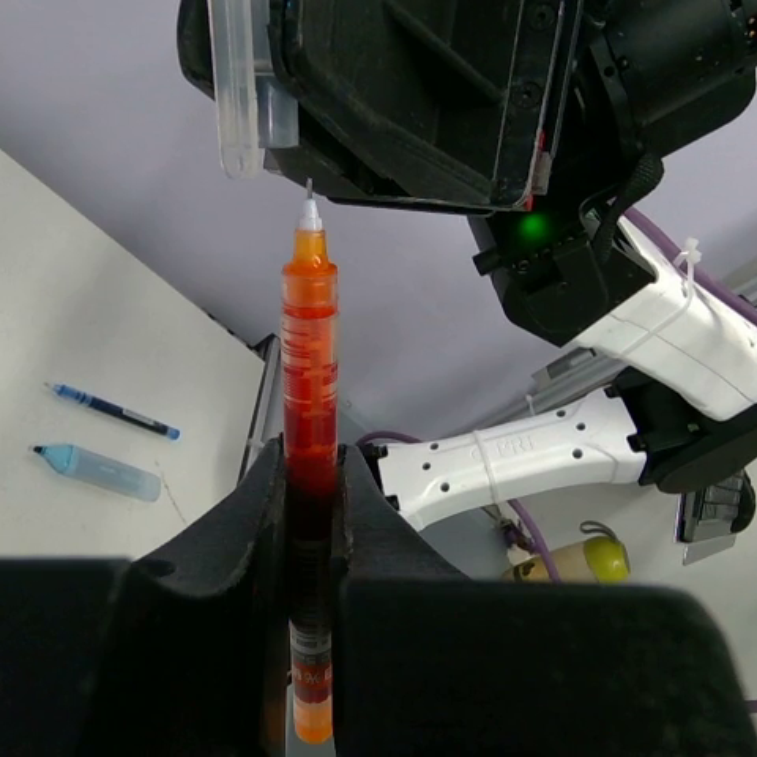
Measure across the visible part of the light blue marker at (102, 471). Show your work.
True span: about 10.5 cm
Opposite edges: (32, 448), (159, 490)
Apparent span = sqrt((159 - 32)^2 + (490 - 448)^2) = 134 px
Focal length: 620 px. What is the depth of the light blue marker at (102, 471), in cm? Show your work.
Distance from the camera = focal length * true span / apparent span = 620 * 10.5 / 134 = 48.6 cm
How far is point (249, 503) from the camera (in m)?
0.102
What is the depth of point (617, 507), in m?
1.065
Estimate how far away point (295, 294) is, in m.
0.099
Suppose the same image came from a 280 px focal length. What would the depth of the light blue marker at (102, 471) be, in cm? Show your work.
Distance from the camera = focal length * true span / apparent span = 280 * 10.5 / 134 = 21.9 cm
